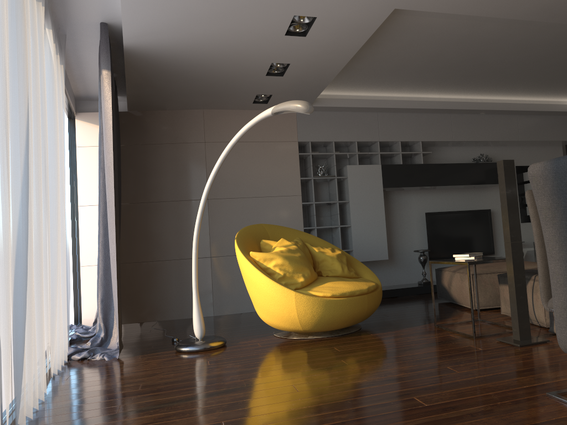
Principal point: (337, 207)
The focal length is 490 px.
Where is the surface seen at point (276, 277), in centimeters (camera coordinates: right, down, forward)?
(-49, 56, 393)

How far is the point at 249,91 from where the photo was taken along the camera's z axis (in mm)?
5390

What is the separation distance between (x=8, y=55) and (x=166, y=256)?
377 centimetres

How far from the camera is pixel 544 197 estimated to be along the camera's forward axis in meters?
1.39

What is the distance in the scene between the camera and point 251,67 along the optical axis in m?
4.68

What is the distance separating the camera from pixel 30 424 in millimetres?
2358

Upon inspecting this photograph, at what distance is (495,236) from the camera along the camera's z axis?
7.48m

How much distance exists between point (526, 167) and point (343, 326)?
5052 millimetres

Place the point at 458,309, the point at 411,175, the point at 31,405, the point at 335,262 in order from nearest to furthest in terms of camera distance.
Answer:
the point at 31,405 → the point at 335,262 → the point at 458,309 → the point at 411,175

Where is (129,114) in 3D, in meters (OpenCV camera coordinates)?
(-2.47, -1.11, 5.81)

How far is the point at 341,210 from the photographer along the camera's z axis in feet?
22.1

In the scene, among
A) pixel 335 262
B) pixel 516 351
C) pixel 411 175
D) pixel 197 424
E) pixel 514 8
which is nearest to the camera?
pixel 197 424

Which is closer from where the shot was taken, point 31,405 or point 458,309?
point 31,405

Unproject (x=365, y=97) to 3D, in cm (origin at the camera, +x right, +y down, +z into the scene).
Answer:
(38, -147, 650)

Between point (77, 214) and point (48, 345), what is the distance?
10.5ft

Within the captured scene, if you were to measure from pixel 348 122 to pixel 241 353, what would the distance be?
148 inches

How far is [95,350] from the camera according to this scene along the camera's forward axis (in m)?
3.83

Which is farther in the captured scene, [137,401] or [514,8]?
[514,8]

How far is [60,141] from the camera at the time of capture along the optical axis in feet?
12.4

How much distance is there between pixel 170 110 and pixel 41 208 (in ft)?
11.0

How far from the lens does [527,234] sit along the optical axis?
7.66 meters

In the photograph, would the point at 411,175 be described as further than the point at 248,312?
Yes

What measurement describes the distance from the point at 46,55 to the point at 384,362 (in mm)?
3092
